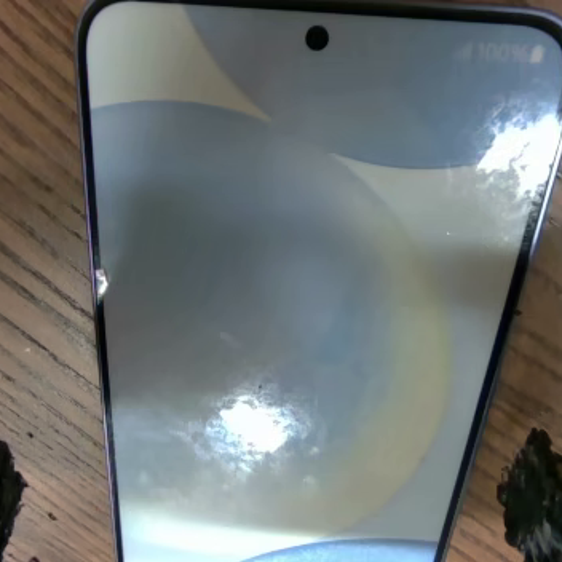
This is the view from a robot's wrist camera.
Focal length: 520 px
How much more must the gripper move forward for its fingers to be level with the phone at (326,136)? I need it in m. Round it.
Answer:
0.01
